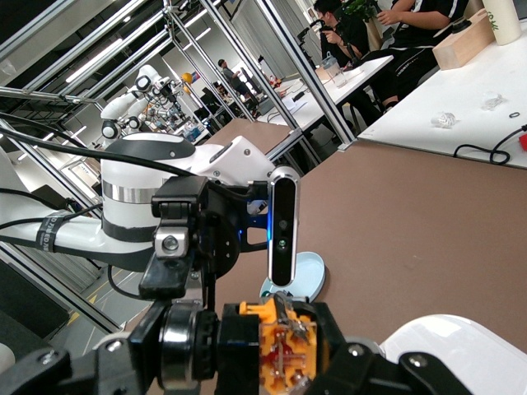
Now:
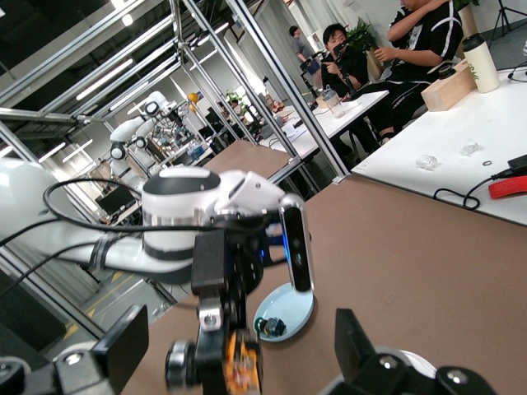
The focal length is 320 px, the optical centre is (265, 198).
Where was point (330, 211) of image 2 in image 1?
[337, 178]
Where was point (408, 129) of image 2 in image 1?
[418, 89]
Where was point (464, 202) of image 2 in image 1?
[491, 157]
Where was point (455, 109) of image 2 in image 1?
[471, 64]
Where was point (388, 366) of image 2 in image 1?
on the gripper
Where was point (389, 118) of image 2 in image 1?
[393, 87]
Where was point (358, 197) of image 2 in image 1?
[368, 163]
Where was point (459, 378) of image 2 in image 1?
on the gripper
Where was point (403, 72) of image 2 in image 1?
[406, 36]
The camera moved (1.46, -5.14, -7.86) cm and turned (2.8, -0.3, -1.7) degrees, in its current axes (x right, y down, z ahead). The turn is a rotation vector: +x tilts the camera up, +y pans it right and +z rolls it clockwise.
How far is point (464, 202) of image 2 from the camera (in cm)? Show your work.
Same point in image 1: (491, 157)
Lens distortion: small
With the camera's turn undone = (491, 157) rotated by (-2.8, 0.3, 1.7) degrees = (493, 179)
Parallax in x = 493 - 464 = 29 px
Pixels from centre = 493 - 265 = 228 px
Depth = (focal length × move right - pixels from centre × move ahead) / parallax = (320 × 1.46 - 228 × (-7.86)) / 29 = (467.2 - (-1792.08)) / 29 = 2259.28 / 29 = 77.9 cm
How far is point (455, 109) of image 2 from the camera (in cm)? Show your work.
Same point in image 1: (471, 64)
Lens distortion: small
With the camera's turn undone = (471, 64) rotated by (-2.8, 0.3, 1.7) degrees = (473, 88)
Parallax in y = 88 - 109 = -21 px
Pixels from centre = 88 - 198 = -110 px
Depth = (focal length × move down - pixels from centre × move ahead) / parallax = (320 × (-5.14) - (-110) × (-7.86)) / (-21) = (-1644.8 - 864.6) / (-21) = -2509.4 / (-21) = 119.5 cm
